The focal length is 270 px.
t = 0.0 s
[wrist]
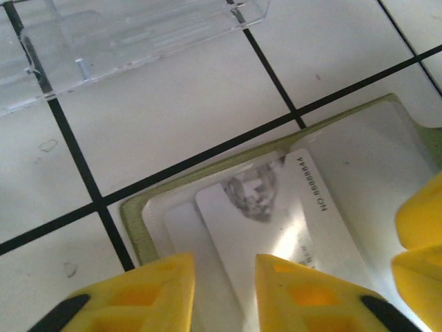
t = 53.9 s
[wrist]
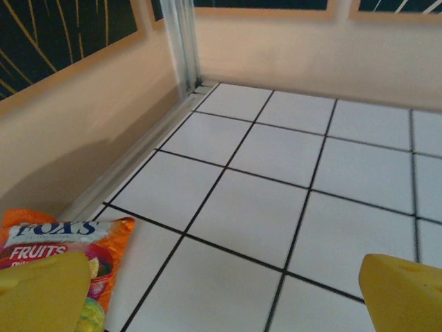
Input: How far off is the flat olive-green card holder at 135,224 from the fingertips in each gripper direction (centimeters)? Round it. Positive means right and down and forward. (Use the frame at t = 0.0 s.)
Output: (-3, -1, +2)
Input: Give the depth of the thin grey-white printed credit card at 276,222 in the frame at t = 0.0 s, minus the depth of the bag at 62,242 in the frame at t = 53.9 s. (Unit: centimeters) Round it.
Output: -11
